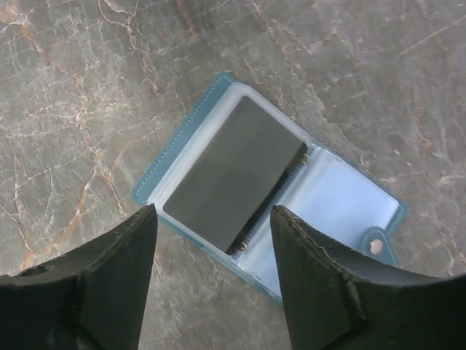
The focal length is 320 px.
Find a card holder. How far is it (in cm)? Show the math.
Location: (240, 163)
Edges: (231, 270), (323, 146)
Span in pixels = sqrt((323 - 231)^2 + (270 - 146)^2) = 154 px
Physical span: about 10.1 cm
Distance from the camera = focal length * physical span / span in pixels = 320 * 10.1 / 154 = 21.0 cm
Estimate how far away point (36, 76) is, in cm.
20.7
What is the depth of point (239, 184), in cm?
19.3
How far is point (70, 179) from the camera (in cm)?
20.6
